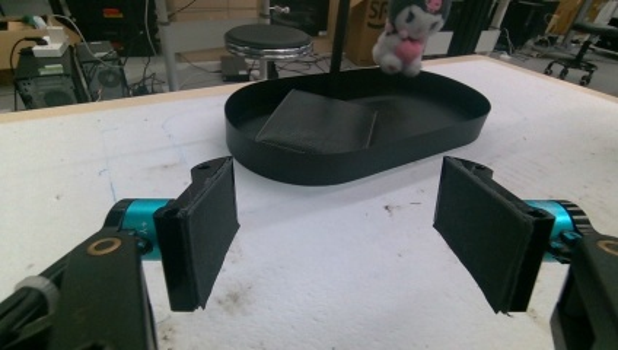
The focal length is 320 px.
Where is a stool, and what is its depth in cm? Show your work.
Position in the image: (268, 43)
Edge pixels: (228, 51), (311, 51)
Apparent size = 311 - 228 = 83 px
True size ≈ 29.3 cm
Depth = focal length * true size / apparent size = 320 * 29.3 / 83 = 113.0 cm
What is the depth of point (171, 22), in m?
1.601
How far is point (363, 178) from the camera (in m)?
0.263
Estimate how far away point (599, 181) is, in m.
0.290
